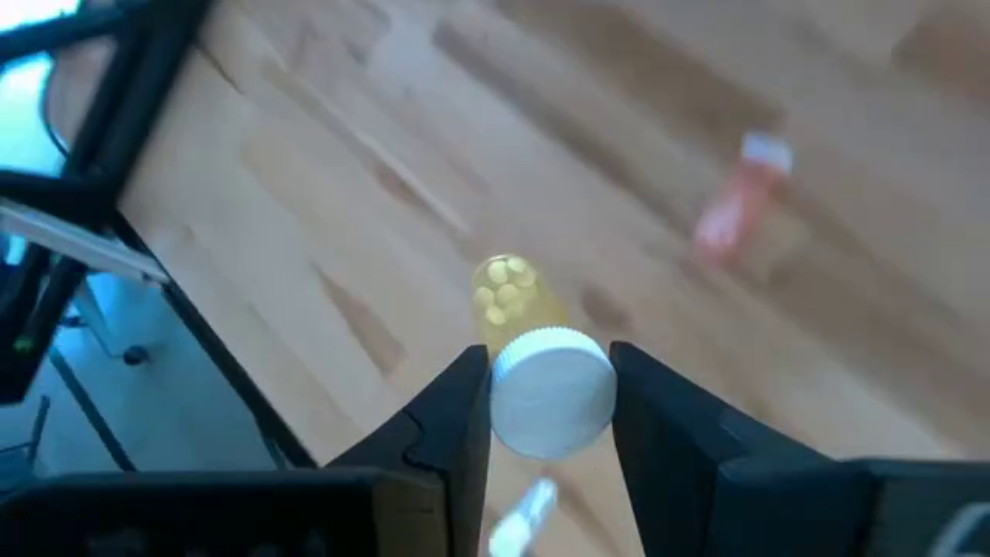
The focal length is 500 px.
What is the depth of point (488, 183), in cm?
34.4
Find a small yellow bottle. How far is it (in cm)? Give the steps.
Pixel: (551, 365)
Opposite edges: (493, 362), (598, 345)
Size in pixels = sqrt((598 - 493)^2 + (362 - 345)^2) = 106 px
Actual size ≈ 2.1 cm
Distance = focal length * actual size / size in pixels = 500 * 2.1 / 106 = 9.9 cm
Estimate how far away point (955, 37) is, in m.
0.246
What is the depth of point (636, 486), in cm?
8.6
